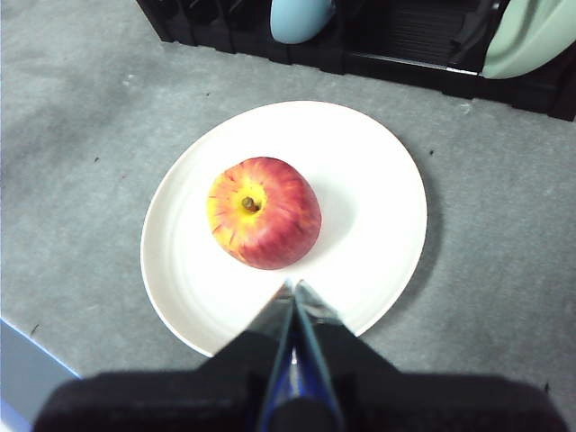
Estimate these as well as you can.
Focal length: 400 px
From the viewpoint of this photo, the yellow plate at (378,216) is 10.9 inches away.
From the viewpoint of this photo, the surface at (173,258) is 11.8 inches away.
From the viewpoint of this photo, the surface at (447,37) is 13.5 inches away.
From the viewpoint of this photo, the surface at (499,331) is 9.2 inches away.
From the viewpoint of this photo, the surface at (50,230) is 14.0 inches away.
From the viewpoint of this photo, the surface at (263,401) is 2.9 inches away.
